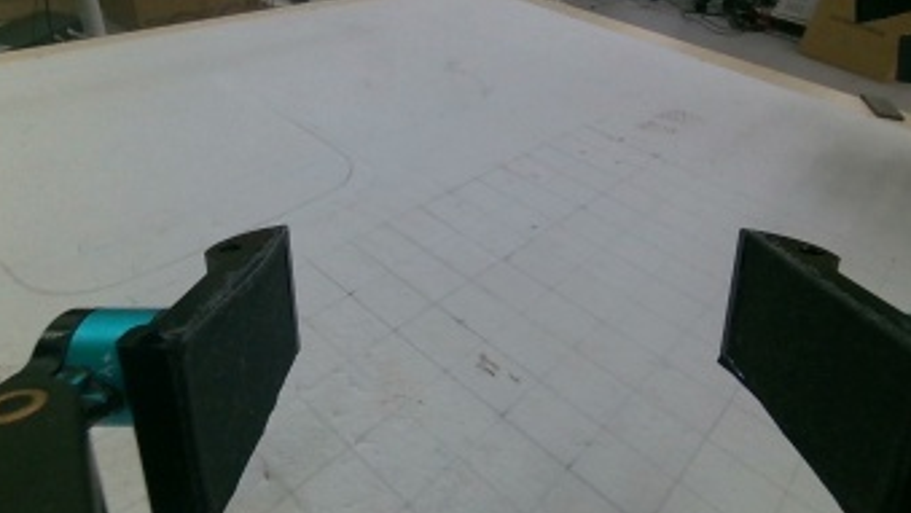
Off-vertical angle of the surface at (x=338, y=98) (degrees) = 90
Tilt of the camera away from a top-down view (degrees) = 51
